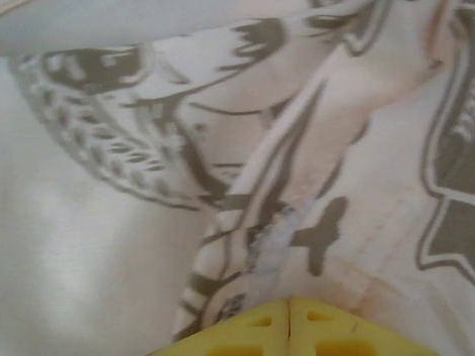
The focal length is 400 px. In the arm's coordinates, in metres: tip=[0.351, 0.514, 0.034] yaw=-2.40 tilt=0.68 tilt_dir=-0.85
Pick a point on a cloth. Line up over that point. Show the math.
Cloth: at (347, 118)
Going straight down, the gripper lands at: (288, 317)
Offset right in the image ≈ 0.016 m
Offset up in the image ≈ 0.050 m
Image right, in the arm's axes = (cos(yaw), sin(yaw)) = (cos(-2.40), sin(-2.40)) = (-0.737, -0.675)
Image up, in the arm's axes = (-sin(yaw), cos(yaw)) = (0.675, -0.737)
Move = offset right × image right + offset up × image up = 0.016 × (-0.737, -0.675) + 0.050 × (0.675, -0.737) = (0.022, -0.048) m
Goal = tip + move = (0.351, 0.514) + (0.022, -0.048) = (0.373, 0.466) m
Distance to move = √(0.022² + (-0.048)²) = 0.053 m
Already lined up (within 0.02 m)? 0.053 ≥ 0.02, so no
